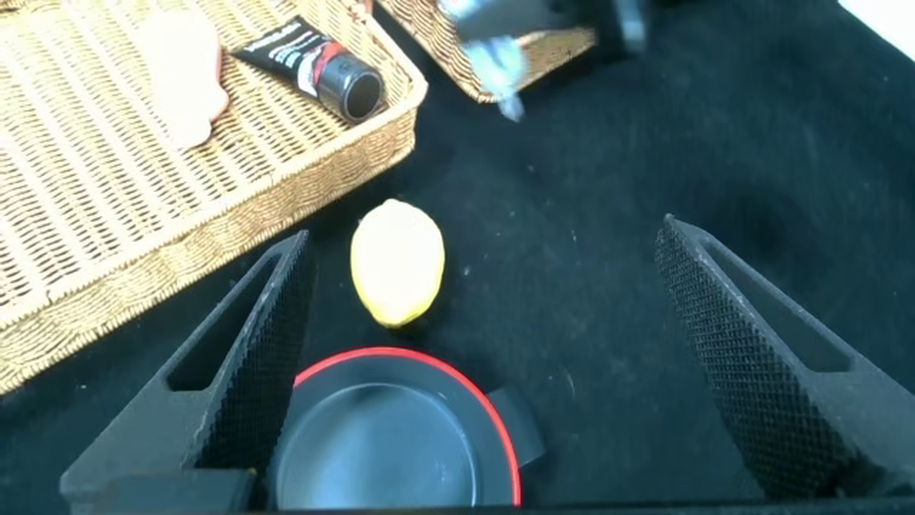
<question>Does the lemon @ (x=398, y=263) measure less than 10 cm from side to side?</question>
<answer>Yep.</answer>
<question>Report the depth value at the pot @ (x=386, y=444). (in centimeters)</question>
<answer>29.9</answer>
<question>Out of the black tube @ (x=318, y=65) and the lemon @ (x=398, y=263), which one is the farther away?</question>
<answer>black tube</answer>
<question>Estimate the distance that separates the lemon @ (x=398, y=263) and the black tube @ (x=318, y=65). (in centimeters)</question>
<answer>17.7</answer>
